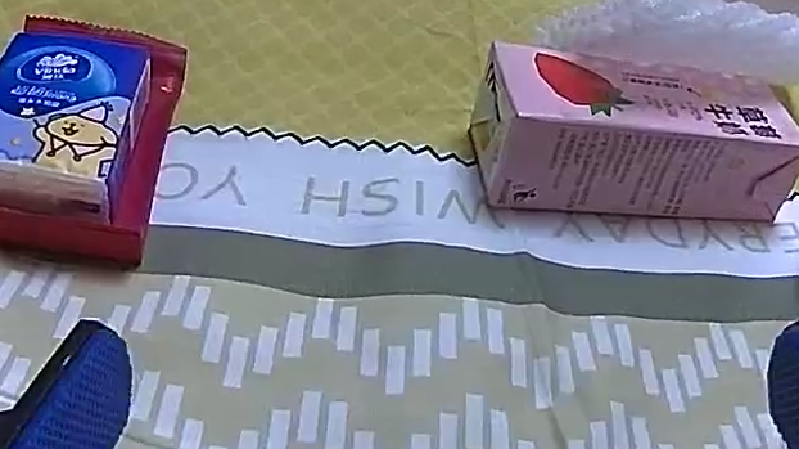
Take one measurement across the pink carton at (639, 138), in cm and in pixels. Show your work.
Actual size ≈ 5.4 cm
Opposite edges: (628, 217), (651, 65)
Apparent size = √((651 - 628)² + (217 - 65)²) = 154 px
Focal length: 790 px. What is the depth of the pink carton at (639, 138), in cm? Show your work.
Distance from the camera = focal length · actual size / apparent size = 790 · 5.4 / 154 = 27.7 cm
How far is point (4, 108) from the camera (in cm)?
21.7
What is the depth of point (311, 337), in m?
0.207
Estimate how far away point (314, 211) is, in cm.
24.8
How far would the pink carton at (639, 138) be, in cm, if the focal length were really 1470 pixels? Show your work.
Distance from the camera = focal length · actual size / apparent size = 1470 · 5.4 / 154 = 51.5 cm
